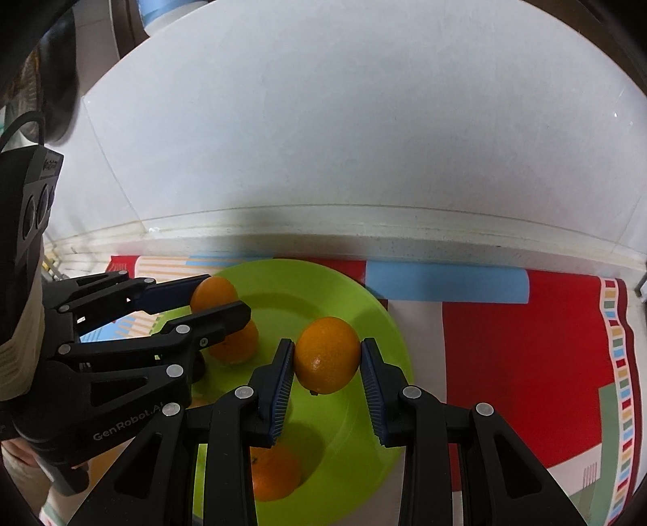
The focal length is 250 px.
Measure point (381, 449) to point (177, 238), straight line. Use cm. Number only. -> 27.0
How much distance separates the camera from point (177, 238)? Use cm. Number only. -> 23.6
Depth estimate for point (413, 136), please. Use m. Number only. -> 0.139
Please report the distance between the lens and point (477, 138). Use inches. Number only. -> 5.0
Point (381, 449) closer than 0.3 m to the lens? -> Yes
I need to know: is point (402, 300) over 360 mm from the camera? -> No
